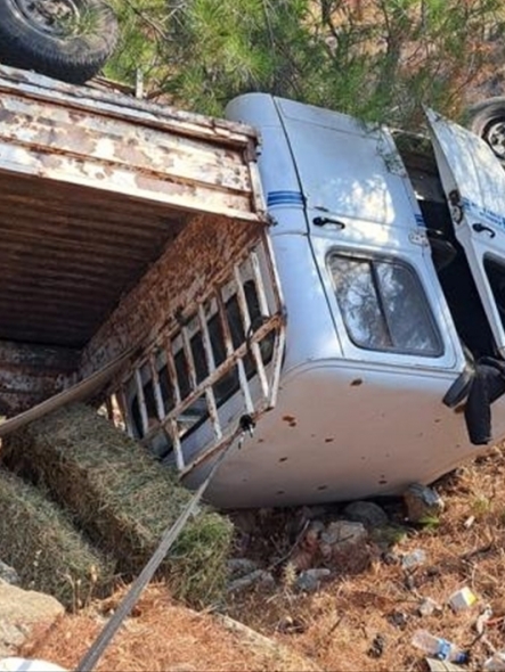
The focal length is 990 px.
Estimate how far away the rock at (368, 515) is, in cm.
801.6
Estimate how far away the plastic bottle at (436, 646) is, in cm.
613.3
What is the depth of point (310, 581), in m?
7.24
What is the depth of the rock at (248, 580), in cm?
715.8
